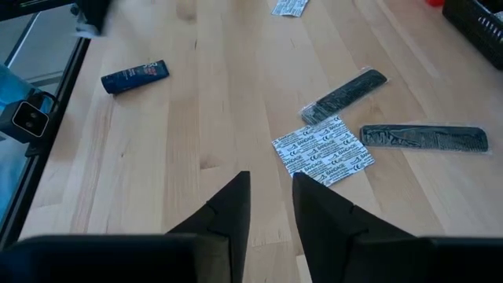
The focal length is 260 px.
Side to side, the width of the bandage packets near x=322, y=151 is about 0.091 m.
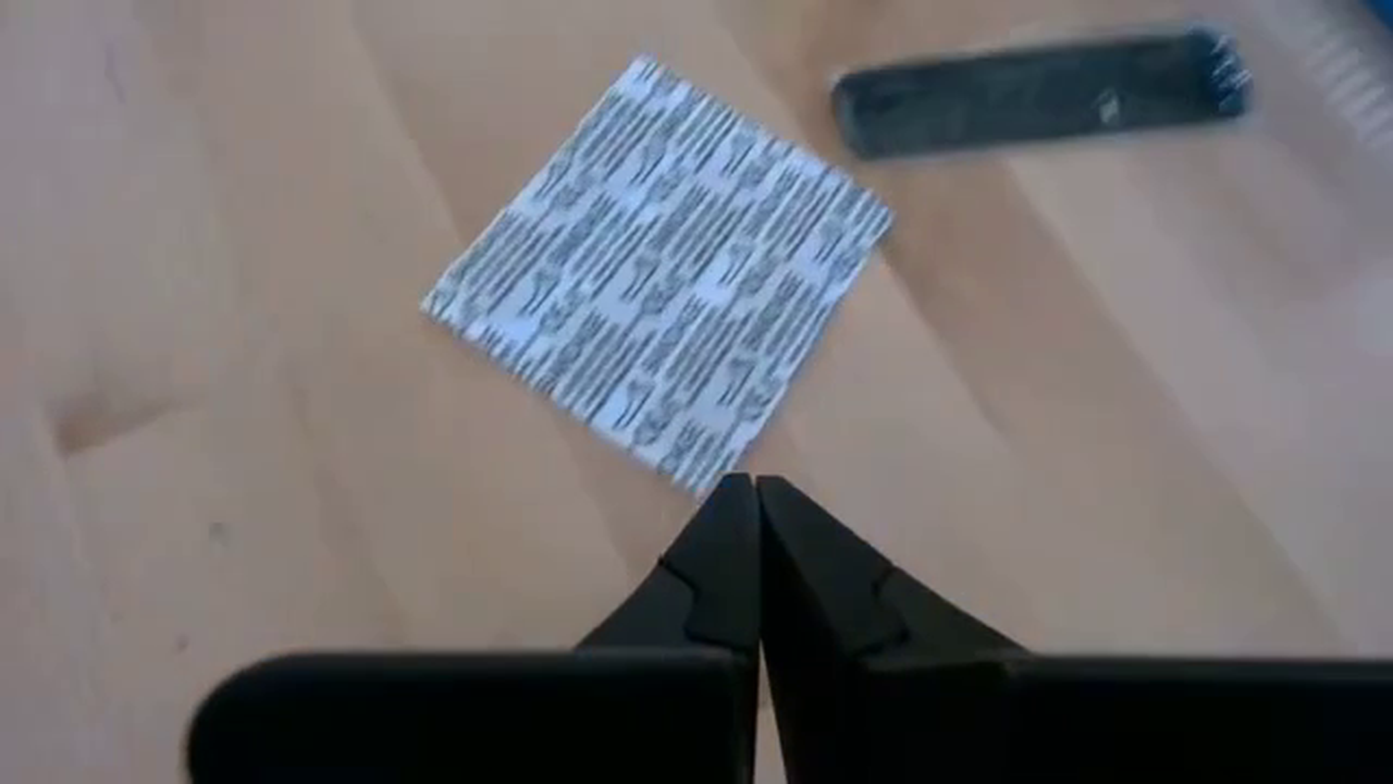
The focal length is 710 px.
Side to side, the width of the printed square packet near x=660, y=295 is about 0.082 m.
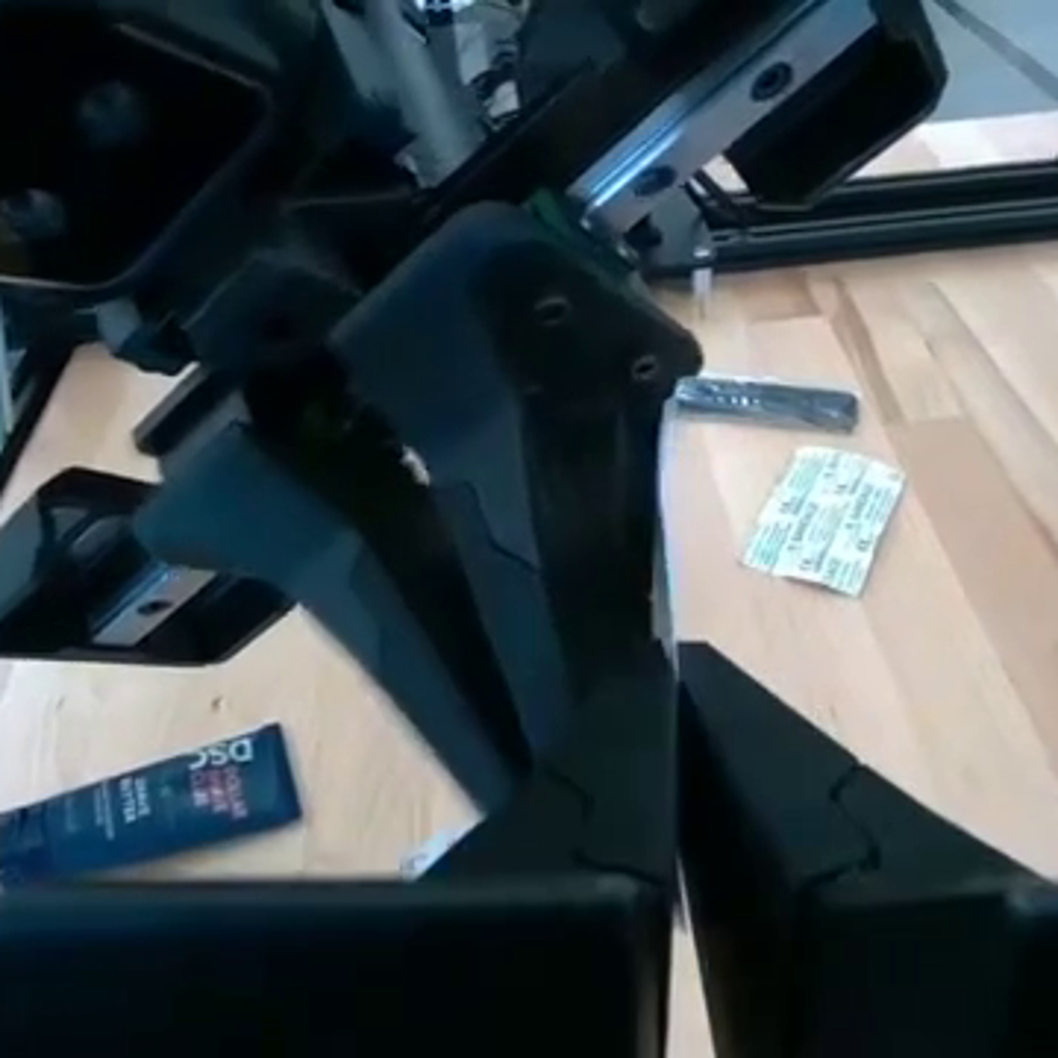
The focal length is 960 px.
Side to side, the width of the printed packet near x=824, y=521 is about 0.055 m.
